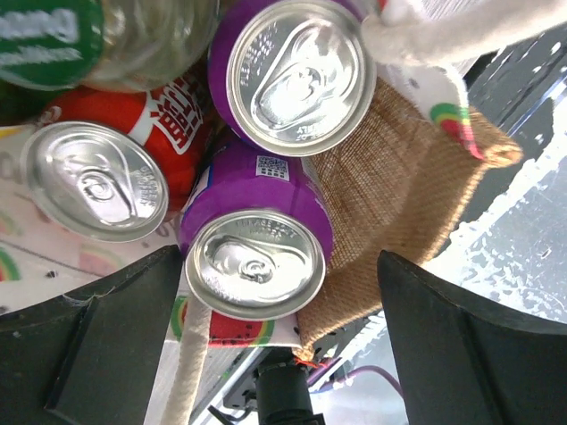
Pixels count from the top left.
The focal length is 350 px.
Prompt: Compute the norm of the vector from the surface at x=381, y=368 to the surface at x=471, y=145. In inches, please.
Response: They're about 17.5 in apart.

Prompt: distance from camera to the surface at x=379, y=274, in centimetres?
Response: I'd say 14.3 cm.

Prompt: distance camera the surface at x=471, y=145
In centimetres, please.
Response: That's 10.4 cm.

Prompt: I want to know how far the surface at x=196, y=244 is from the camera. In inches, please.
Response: The depth is 4.9 in.

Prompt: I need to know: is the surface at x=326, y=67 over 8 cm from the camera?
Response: Yes.

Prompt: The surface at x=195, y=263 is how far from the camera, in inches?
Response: It's roughly 5.0 in from the lens.

